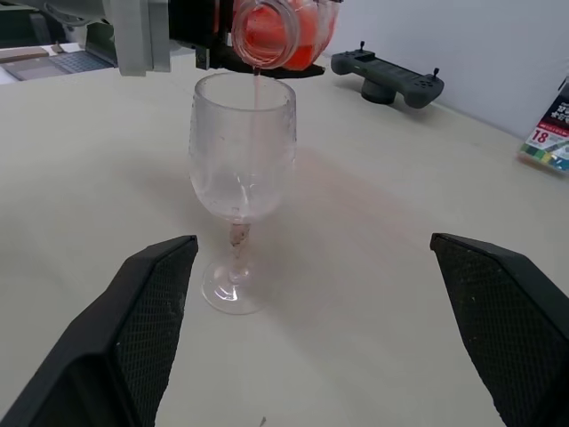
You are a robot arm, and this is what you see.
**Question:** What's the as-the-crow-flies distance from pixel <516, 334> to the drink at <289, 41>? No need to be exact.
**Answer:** 18 centimeters

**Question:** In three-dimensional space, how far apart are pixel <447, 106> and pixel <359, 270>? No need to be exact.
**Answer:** 48 centimeters

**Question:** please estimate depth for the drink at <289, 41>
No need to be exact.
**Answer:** 20 centimeters

